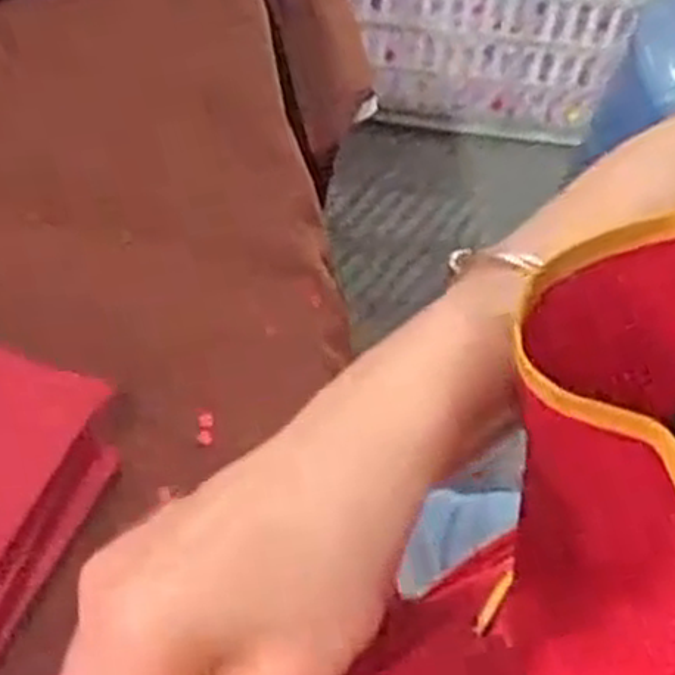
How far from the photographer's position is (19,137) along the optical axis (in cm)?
49.0

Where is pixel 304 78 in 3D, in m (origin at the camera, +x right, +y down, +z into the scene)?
(-0.018, -0.130, 0.549)

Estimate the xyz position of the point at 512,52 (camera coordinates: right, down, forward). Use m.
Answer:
(0.180, -0.297, 1.152)

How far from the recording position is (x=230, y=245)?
1.456 ft

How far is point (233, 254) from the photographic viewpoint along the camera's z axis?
43.9 cm

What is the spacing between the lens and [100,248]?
0.445 m

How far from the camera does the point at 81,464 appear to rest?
0.356 metres

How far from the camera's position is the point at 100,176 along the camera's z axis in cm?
48.7

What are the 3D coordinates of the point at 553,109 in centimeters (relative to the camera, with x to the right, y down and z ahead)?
(23.2, -24.6, 119.9)

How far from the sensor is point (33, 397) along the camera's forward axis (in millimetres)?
374

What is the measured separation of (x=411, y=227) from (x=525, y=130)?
0.173 m

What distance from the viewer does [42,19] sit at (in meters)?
0.511

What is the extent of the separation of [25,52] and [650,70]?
0.591 meters

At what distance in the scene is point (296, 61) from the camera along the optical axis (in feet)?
1.793
